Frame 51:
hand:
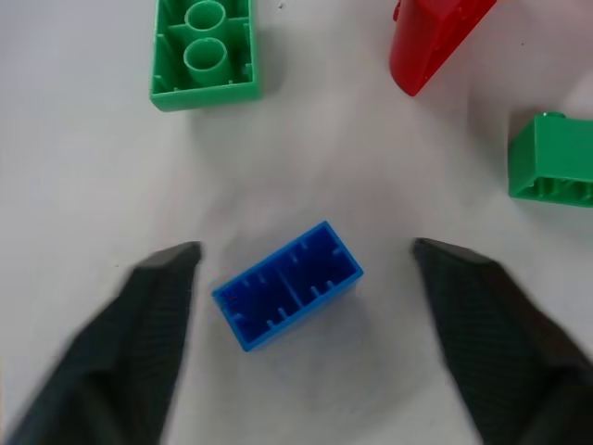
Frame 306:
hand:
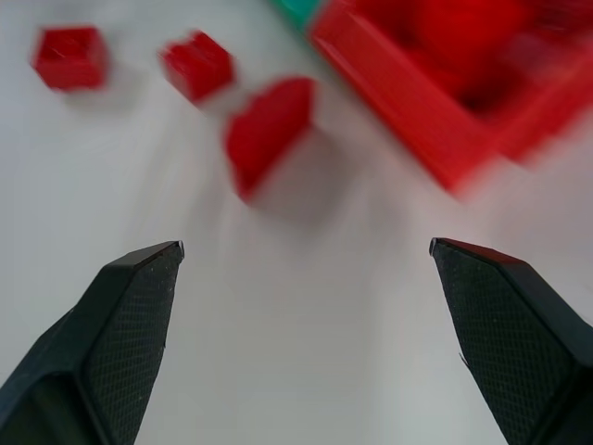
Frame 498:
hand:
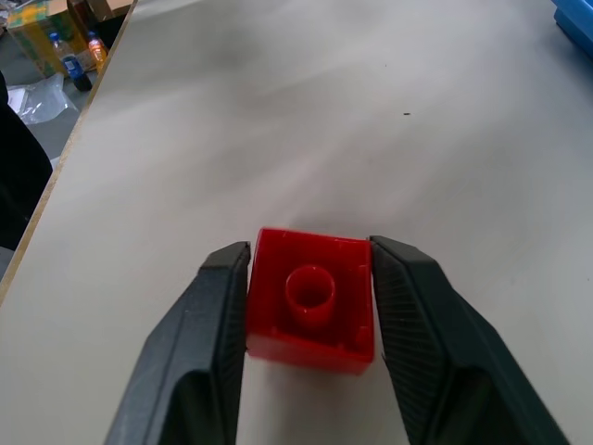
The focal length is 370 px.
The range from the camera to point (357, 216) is 0.138m.
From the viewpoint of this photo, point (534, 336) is 0.105m away.
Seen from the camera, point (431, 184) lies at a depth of 0.143m.
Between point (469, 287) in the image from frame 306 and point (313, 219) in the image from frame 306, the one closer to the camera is point (469, 287) in the image from frame 306.
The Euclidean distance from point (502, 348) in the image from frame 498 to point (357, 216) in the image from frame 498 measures 0.081m.
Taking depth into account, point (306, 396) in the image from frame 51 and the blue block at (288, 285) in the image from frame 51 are 0.031m apart.
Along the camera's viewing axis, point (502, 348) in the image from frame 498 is 0.061m out.
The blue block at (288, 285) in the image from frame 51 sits 0.096m from the camera.
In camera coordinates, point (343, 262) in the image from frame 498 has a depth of 0.092m.
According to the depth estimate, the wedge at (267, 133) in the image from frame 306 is 0.171m from the camera.
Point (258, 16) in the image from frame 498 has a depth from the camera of 0.246m.
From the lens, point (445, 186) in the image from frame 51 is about 0.116m away.
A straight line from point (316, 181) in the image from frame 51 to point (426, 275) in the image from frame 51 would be 0.048m long.
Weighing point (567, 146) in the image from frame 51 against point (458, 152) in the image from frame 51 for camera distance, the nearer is point (567, 146) in the image from frame 51.
